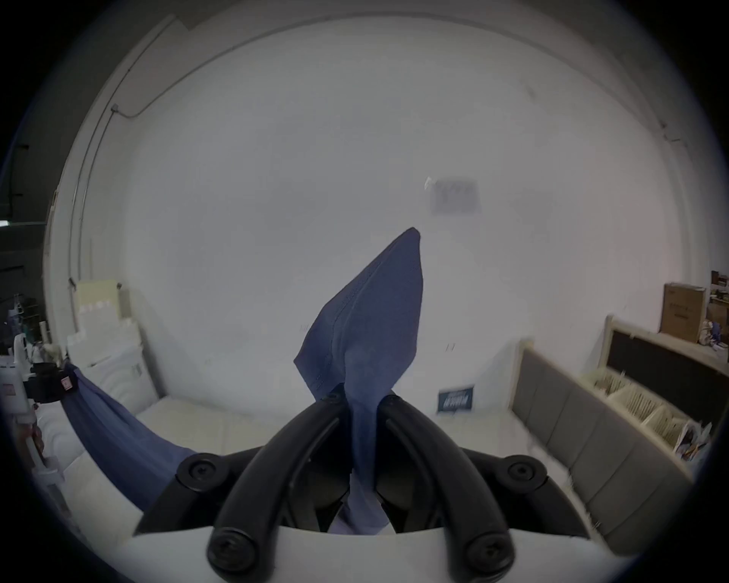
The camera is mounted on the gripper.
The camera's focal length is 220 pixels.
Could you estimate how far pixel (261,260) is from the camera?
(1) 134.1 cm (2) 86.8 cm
(2)

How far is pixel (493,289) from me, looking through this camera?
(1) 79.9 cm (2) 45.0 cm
(1)

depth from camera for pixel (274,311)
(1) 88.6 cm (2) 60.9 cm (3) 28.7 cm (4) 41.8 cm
(1)

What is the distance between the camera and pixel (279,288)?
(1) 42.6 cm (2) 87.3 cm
(2)

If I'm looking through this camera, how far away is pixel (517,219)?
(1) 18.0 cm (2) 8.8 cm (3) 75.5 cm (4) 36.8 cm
(3)

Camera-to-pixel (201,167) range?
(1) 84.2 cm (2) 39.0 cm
(1)

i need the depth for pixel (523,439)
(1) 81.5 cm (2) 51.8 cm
(2)

